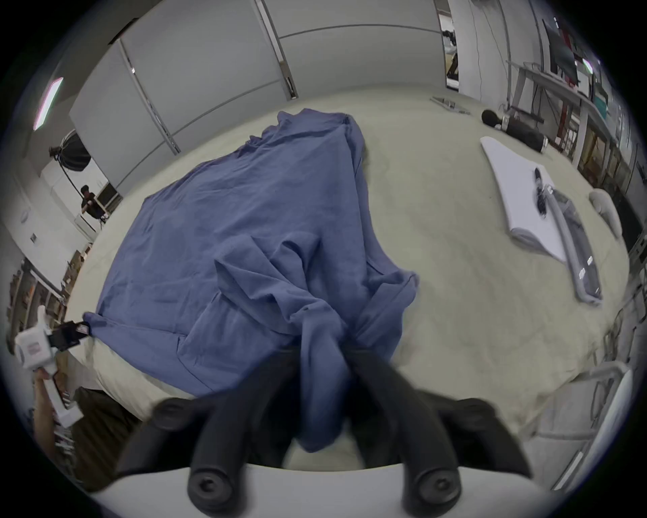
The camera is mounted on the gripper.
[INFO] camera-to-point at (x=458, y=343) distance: 103 mm
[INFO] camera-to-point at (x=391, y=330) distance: 105 mm
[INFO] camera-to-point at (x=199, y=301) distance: 148 mm
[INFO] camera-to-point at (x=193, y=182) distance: 287 mm
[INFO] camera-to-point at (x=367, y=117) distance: 325 mm
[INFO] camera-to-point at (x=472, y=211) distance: 152 mm
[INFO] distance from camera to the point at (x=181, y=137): 1019 mm
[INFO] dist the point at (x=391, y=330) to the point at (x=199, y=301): 159 mm
